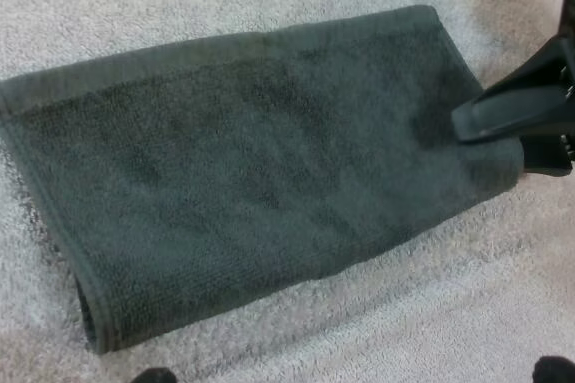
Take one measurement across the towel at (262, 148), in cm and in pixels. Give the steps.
Real size ≈ 13.8 cm
Opposite edges: (223, 36), (309, 279)
Size in the image = sqrt((309 - 223)^2 + (279 - 36)^2) = 258 px
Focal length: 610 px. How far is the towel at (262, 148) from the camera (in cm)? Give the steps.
Distance from the camera = focal length * real size / size in the image = 610 * 13.8 / 258 = 32.6 cm
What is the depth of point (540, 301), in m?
0.43
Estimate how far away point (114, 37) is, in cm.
30.6
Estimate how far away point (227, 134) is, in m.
0.31
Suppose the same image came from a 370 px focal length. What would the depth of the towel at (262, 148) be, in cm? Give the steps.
Distance from the camera = focal length * real size / size in the image = 370 * 13.8 / 258 = 19.8 cm
